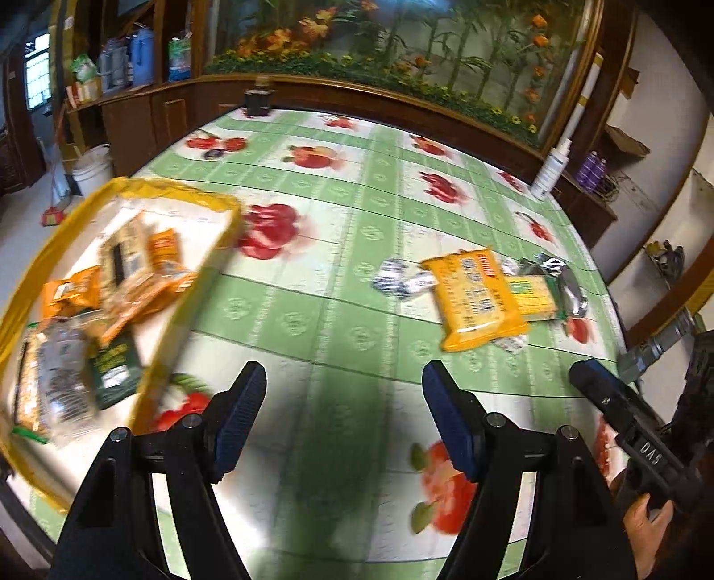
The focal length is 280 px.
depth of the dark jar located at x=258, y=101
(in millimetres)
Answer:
I'd say 458 millimetres.
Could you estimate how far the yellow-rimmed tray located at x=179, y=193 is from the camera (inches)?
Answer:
Close to 9 inches.
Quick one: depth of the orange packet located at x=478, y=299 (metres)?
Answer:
The camera is 0.22 metres from the orange packet located at x=478, y=299.
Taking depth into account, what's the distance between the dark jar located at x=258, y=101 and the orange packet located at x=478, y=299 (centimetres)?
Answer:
I get 56 centimetres.
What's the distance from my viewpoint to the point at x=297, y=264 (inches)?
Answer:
Somewhere near 10 inches.
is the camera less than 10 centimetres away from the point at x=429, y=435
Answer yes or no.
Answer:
No
